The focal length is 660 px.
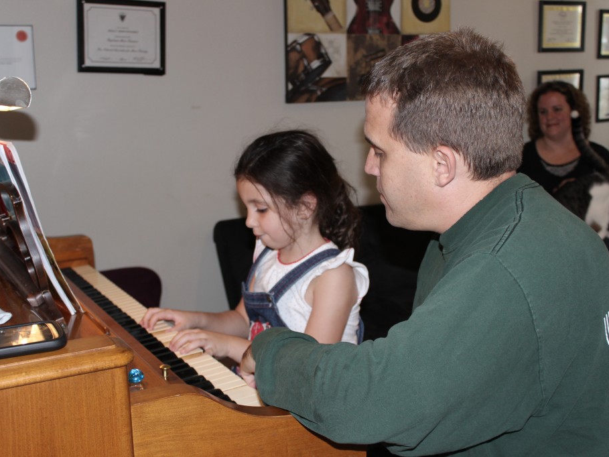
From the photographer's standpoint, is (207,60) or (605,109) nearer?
(207,60)

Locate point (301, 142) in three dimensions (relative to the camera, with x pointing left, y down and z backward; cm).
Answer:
(1, -24, -183)

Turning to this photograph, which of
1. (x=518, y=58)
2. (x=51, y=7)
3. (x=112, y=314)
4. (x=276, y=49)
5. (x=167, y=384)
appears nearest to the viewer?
(x=167, y=384)

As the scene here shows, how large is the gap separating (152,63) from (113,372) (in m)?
2.16

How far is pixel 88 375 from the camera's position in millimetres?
945

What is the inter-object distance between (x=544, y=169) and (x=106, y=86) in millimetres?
2345

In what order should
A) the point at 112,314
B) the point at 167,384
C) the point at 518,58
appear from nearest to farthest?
the point at 167,384, the point at 112,314, the point at 518,58

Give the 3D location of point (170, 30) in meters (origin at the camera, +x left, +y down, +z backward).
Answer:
(0.59, -0.87, -2.90)

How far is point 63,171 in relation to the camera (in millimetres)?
2798

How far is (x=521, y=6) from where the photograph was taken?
3.92 m

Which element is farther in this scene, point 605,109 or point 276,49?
point 605,109

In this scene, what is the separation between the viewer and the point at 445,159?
1059mm

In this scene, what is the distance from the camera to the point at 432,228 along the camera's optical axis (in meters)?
1.14

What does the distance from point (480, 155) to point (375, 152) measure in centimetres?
18

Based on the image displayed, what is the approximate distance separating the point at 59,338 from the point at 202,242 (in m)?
2.23

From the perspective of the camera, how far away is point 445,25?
363cm

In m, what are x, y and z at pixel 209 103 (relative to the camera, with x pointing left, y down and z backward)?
(0.44, -0.58, -3.06)

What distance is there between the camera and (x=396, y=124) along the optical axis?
107cm

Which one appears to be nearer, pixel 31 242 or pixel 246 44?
pixel 31 242

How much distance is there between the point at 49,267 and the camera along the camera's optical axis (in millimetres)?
1304

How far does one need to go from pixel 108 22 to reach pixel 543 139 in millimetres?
2408

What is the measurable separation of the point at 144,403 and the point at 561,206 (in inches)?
28.9

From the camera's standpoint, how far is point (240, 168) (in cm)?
183
